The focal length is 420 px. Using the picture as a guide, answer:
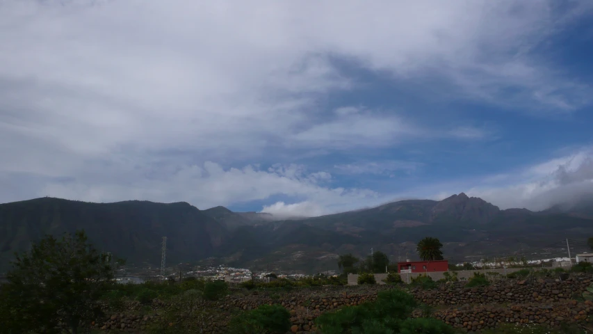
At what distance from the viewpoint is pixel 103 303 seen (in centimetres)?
1734

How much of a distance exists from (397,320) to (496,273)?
34.6 m

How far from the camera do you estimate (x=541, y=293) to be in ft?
76.5

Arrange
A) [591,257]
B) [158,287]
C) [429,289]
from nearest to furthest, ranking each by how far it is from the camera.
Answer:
[429,289], [158,287], [591,257]

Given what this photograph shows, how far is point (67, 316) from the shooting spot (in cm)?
1449

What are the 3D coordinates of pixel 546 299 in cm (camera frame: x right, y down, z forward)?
(1344, 713, 2272)

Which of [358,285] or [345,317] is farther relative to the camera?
[358,285]

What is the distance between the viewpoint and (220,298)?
91.0 ft

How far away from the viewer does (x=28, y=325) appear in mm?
13656

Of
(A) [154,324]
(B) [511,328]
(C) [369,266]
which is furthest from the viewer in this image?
(C) [369,266]

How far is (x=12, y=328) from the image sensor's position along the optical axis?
1332 centimetres

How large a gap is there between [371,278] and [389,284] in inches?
244

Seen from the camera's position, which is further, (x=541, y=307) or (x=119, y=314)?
(x=119, y=314)

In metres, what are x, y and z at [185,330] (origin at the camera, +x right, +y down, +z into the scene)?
(-3.56, 5.26, 13.60)

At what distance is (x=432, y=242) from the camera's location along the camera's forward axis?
6019 cm

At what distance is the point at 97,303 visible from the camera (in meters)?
16.1

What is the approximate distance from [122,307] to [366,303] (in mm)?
10898

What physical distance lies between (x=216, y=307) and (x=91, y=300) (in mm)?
7242

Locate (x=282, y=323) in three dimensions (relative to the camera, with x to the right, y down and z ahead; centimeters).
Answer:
(-61, 688, 1852)

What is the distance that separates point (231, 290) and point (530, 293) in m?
22.8

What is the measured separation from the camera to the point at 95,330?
74.7ft

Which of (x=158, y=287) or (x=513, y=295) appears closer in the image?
(x=513, y=295)

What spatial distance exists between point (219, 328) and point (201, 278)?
369 cm
